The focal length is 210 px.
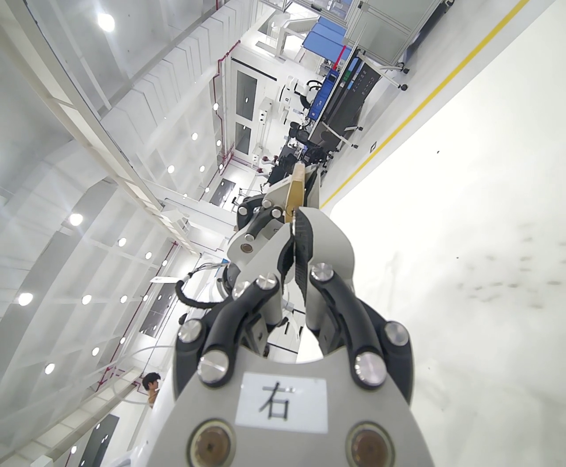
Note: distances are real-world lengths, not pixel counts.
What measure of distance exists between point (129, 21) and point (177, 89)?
108.4 cm

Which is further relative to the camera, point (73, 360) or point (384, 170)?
point (73, 360)

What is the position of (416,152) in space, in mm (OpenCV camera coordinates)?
(227, -124, 363)

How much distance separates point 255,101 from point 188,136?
2009 millimetres

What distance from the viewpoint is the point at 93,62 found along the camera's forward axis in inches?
96.36

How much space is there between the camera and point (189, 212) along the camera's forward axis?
443.3 centimetres

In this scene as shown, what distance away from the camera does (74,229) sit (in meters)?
3.086

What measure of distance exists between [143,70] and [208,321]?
15.129ft

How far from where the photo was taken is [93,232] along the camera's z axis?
3454mm

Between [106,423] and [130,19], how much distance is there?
24.230 feet

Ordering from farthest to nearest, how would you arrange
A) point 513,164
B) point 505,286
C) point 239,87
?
1. point 239,87
2. point 513,164
3. point 505,286

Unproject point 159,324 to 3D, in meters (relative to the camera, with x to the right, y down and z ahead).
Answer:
(-3.233, 2.576, 5.247)

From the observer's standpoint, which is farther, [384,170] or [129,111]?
[129,111]

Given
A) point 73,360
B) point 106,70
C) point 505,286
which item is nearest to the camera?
point 505,286

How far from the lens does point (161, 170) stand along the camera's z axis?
442.3 cm

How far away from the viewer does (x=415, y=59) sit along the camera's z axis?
2.137 metres

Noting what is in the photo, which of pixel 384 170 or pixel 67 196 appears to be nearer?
pixel 384 170

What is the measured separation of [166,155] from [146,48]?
190.5 centimetres

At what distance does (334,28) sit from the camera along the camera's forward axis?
11.618 ft

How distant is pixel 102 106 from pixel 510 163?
410.5 cm

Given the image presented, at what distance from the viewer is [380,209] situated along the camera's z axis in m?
0.406

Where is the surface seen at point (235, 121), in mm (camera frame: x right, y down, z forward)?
(-1382, -2804, 5754)

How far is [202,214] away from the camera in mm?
4469
